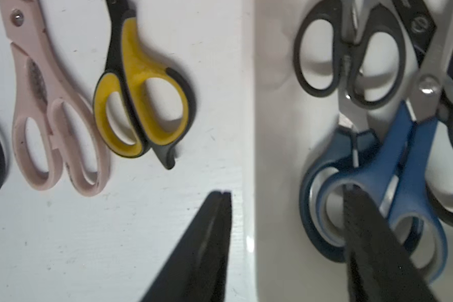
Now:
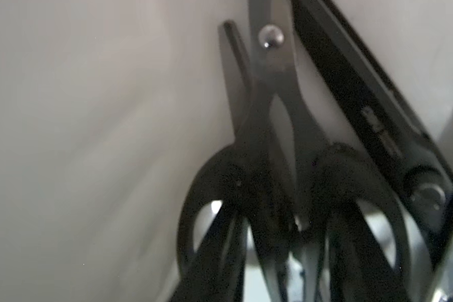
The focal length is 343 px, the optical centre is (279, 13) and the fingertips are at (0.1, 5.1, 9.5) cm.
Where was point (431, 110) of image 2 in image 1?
out of view
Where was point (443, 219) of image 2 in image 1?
[426, 40]
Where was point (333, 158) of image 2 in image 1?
[379, 8]
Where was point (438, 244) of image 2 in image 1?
[423, 48]
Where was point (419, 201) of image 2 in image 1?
[414, 27]
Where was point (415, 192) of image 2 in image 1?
[413, 22]
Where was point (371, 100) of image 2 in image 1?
out of view
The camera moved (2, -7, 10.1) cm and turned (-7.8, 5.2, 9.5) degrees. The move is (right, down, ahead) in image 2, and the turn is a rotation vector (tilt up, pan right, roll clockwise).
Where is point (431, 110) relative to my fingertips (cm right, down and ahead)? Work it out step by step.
In image 1: out of view, so can't triangulate
Depth ≈ 8.5 cm
Right of the camera ≈ 3.8 cm
Down from the camera ≈ 2.2 cm
From the fingertips = (right, down, depth) - fingertips = (3.8, 2.2, 8.5) - (0.1, 5.1, 9.5) = (3.7, -2.9, -1.0) cm
Would closing now pinch that exact spot? no
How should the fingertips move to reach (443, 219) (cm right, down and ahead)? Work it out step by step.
In image 1: (426, 40)
Lens distortion: small
Without the rotation = (426, 40) rotated by (7.8, -5.2, -9.5) degrees = (389, -28)
Shift in y = -28 - 219 = -247 px
Pixels from centre = -28 - 13 = -41 px
Depth = (focal length · move down - pixels from centre · move ahead) / shift = (343 · (-7) - (-41) · 10.1) / (-247) = (-2401 - (-414.1)) / (-247) = -1986.9 / (-247) = 8.0 cm
Right of the camera ≈ 3.9 cm
Down from the camera ≈ 4.5 cm
From the fingertips = (right, down, depth) - fingertips = (3.9, 4.5, 8.0) - (0.1, 5.1, 9.5) = (3.8, -0.6, -1.5) cm
Would closing now pinch that exact spot? maybe
